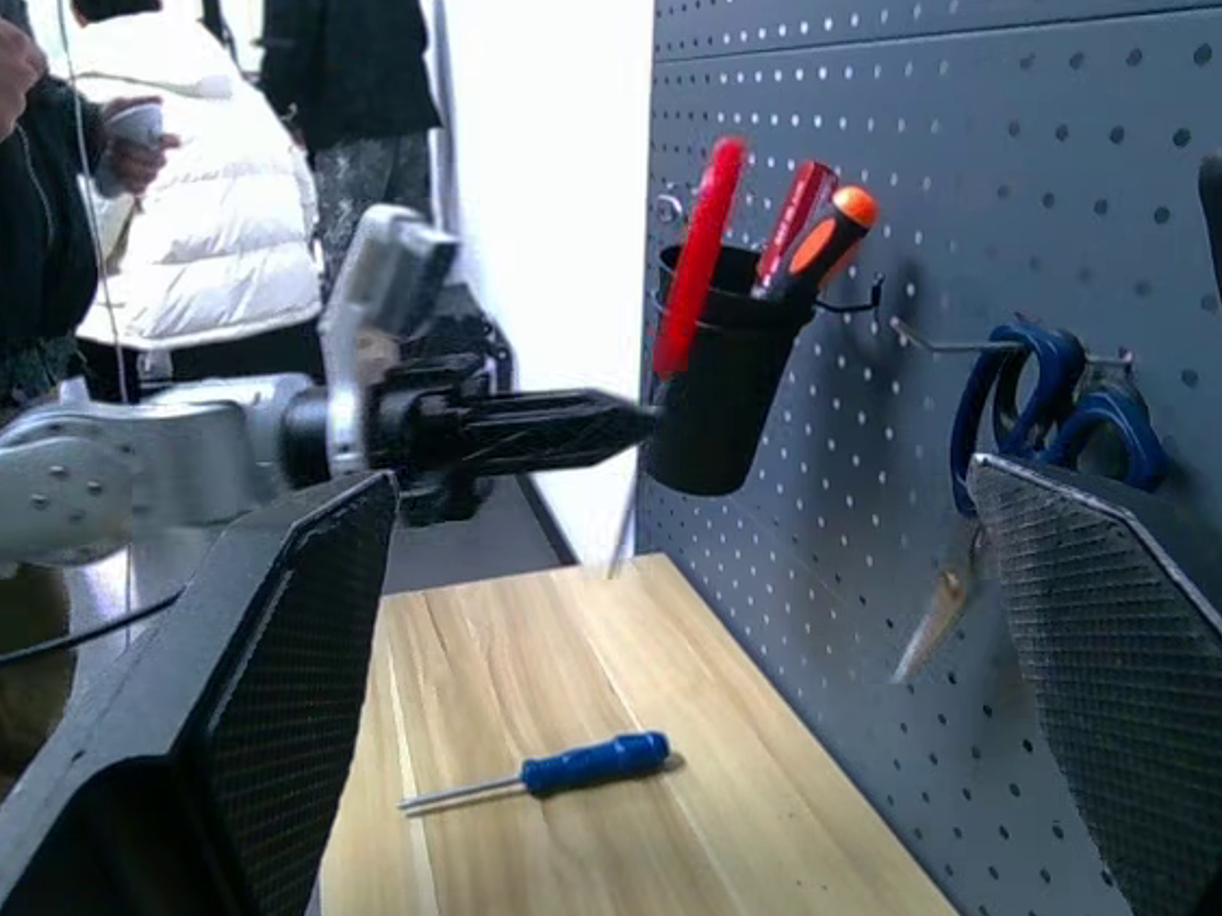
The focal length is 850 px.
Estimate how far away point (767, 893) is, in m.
0.414
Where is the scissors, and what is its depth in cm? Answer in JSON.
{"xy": [1064, 413], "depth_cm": 29.2}
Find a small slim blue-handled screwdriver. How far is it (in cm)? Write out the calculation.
Location: (634, 754)
Edge pixels: (399, 804), (669, 747)
Size in the image = √((669 - 399)² + (804 - 747)²) = 276 px
Real size ≈ 15.4 cm
Distance from the camera = focal length × real size / size in the image = 850 × 15.4 / 276 = 47.4 cm
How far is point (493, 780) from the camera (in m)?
0.489
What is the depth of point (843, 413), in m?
0.462
